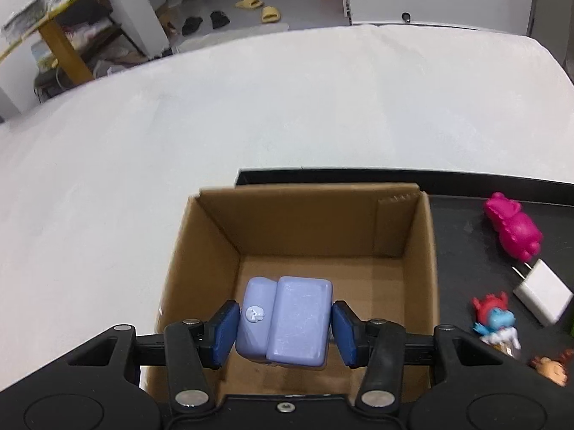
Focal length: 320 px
A cursor meant for the charger was placed on the lilac block located at x=301, y=316 by mistake. Which direction, as seen in this photo, corrects it: left or right?
Answer:
right
Explaining to a person looking back at the camera: is the charger on their right or left relative to the lilac block located at x=301, y=316?
Answer:
left
Suppose a laser rangefinder on the camera measures both. Which reflection returns sooner, the charger or the lilac block located at x=301, y=316?
Answer:
the lilac block
If the tray located at x=466, y=239 were pushed a little toward the left edge of the frame, would it get farther from the centre?
Answer:
no
